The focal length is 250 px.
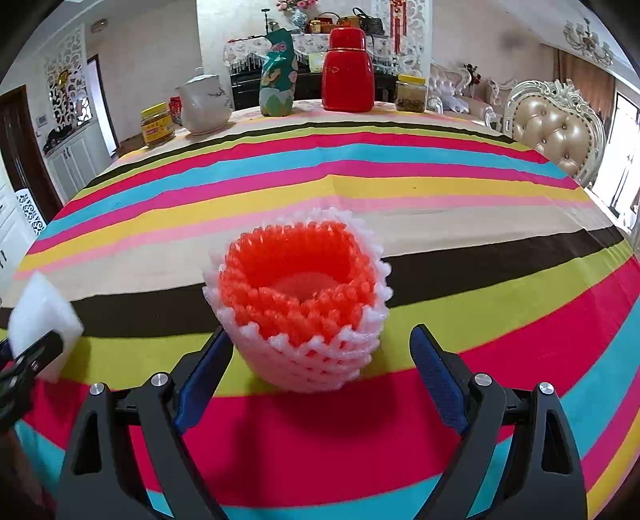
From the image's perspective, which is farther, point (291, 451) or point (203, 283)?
point (203, 283)

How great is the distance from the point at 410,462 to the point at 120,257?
305mm

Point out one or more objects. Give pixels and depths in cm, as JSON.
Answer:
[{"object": "teal snack bag", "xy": [277, 76], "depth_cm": 45.3}, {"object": "yellow-lidded jar", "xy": [157, 124], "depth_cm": 44.4}, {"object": "white ceramic jug", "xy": [204, 104], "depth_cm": 41.0}, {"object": "red flask", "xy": [347, 72], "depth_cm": 46.2}]

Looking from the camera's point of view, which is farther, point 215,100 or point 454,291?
point 215,100

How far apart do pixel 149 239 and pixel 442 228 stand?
300 mm

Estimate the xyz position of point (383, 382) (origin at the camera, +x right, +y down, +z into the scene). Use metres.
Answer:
(0.034, 0.066, 0.124)

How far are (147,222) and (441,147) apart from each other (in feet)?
1.524

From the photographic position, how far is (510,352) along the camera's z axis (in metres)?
0.125

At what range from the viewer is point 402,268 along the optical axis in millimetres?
180

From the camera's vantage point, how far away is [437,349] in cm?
9.2

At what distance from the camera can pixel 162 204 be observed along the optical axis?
26.3cm

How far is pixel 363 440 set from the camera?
0.334 ft

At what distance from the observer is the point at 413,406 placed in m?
0.112

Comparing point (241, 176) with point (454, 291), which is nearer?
point (454, 291)

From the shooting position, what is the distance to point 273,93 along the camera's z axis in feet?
1.575

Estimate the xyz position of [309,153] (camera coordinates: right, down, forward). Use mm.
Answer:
(-19, -161, 332)

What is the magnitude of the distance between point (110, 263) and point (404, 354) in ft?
0.954

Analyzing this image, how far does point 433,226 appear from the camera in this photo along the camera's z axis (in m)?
0.214
